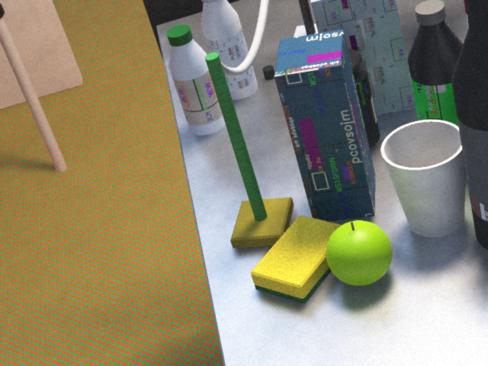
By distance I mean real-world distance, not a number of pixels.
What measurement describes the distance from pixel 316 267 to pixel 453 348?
6.61 inches

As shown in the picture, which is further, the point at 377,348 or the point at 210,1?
the point at 210,1

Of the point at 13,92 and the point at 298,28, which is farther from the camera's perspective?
the point at 13,92

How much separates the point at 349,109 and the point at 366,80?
14.3 centimetres

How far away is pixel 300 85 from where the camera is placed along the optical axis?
105.1 centimetres

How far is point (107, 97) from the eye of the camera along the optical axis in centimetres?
289.9

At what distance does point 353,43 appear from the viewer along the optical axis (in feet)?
4.046

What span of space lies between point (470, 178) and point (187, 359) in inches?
43.12

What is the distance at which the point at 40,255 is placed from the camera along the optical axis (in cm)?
239.3

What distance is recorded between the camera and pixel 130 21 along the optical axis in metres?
3.241

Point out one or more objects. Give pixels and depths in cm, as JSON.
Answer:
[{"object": "sponge", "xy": [296, 261], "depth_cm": 107.7}, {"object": "box", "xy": [326, 125], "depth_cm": 107.7}]

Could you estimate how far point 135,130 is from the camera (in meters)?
2.721

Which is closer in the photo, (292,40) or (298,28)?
(292,40)

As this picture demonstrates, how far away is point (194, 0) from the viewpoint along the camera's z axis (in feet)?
5.495

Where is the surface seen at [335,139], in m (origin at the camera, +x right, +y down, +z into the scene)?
(0.094, -0.044, 1.087)

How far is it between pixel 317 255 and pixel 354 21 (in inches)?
11.76

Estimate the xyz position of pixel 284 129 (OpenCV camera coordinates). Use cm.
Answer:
(5.0, -6.7, 132.2)

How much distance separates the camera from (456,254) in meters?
1.063
